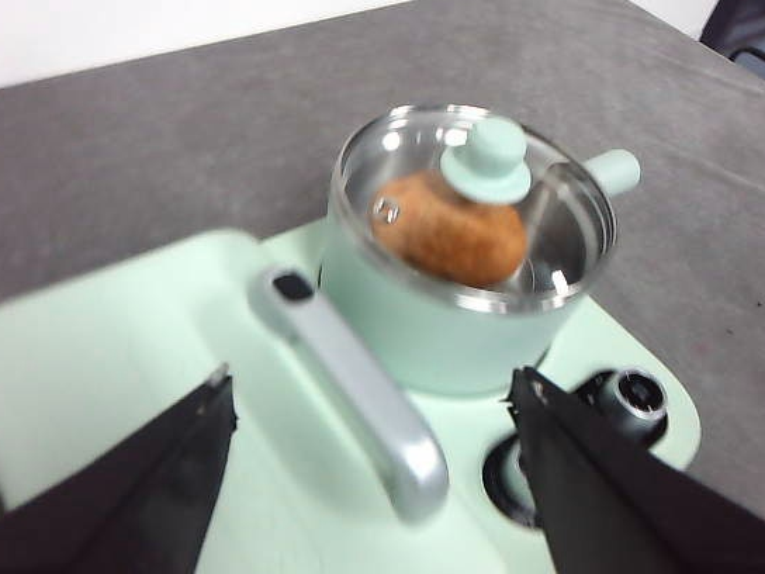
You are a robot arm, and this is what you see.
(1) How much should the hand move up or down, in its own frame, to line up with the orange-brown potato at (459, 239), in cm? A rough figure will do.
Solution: down 5 cm
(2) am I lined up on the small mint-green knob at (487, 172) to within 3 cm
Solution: no
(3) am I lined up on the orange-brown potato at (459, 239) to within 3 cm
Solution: no
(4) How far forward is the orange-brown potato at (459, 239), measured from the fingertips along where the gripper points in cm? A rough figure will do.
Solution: 22 cm
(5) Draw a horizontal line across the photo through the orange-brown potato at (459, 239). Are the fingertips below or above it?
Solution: below
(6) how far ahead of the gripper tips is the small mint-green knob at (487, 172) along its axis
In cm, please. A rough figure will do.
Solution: 21 cm
